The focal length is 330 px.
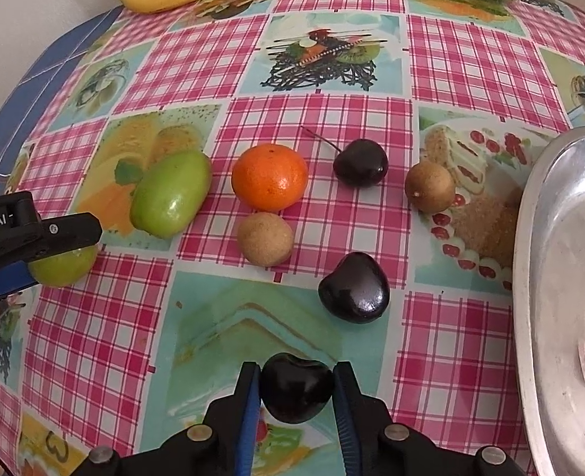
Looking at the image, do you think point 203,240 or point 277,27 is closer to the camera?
point 203,240

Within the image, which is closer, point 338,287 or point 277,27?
point 338,287

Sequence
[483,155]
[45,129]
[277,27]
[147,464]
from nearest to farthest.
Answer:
[147,464], [483,155], [277,27], [45,129]

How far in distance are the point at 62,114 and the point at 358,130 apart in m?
0.33

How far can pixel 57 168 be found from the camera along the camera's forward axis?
24.6 centimetres

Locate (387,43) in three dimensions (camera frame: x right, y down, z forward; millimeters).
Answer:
(73, -157, 217)

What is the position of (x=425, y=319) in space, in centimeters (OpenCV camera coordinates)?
(6.1, 3.6, 13.7)

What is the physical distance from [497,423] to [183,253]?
0.18 m

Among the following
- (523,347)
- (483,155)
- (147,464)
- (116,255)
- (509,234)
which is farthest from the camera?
(116,255)

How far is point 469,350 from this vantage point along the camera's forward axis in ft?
0.41

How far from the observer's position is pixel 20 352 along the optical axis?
0.569ft

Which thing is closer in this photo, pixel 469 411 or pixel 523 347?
pixel 523 347

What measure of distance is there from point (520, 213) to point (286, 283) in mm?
114

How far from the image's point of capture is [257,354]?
14.5 cm

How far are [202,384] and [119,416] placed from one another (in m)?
0.06

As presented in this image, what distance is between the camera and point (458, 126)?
17.4 cm

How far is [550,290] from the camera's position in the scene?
0.416 ft

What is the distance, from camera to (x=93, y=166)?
229 millimetres

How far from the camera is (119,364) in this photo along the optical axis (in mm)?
155

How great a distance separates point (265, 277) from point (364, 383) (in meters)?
0.07

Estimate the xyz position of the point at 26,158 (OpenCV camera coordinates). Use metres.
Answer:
(-0.302, -0.107, 0.275)

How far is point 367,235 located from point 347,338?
51mm

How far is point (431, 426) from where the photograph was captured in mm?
116
